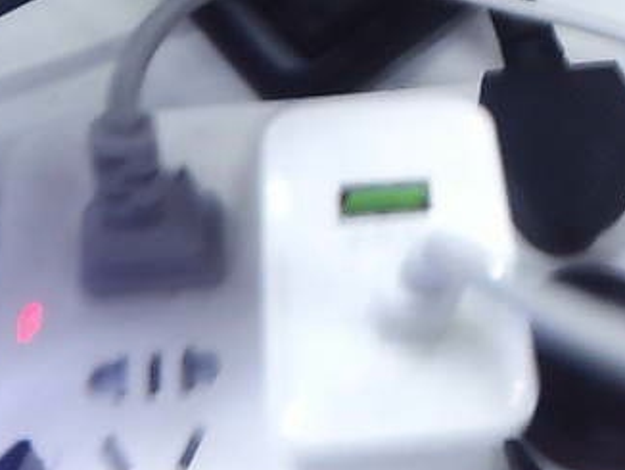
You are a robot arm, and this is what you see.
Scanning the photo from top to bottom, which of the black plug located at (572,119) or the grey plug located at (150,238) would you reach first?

The black plug

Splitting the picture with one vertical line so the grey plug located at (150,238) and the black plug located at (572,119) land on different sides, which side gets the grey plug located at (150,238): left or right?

Left

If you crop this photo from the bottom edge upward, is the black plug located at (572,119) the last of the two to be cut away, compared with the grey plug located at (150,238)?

Yes

